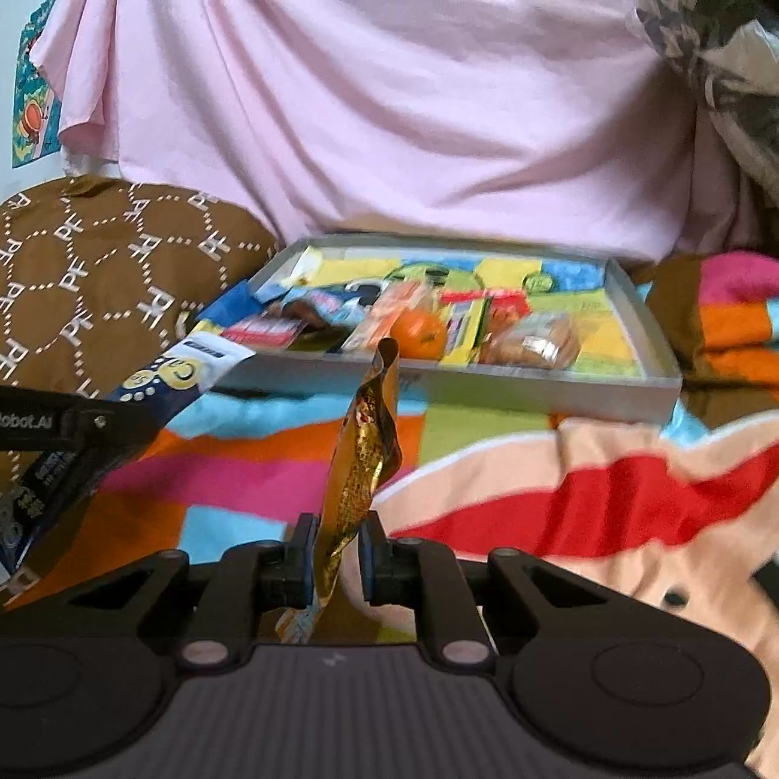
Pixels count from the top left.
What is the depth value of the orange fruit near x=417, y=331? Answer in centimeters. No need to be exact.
26 cm

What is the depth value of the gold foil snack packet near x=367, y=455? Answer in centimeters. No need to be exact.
12 cm

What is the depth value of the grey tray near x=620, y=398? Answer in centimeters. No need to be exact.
23 cm

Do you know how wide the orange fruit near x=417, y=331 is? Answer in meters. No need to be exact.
0.03 m

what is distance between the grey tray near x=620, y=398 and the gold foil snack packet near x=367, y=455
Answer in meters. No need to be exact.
0.20 m

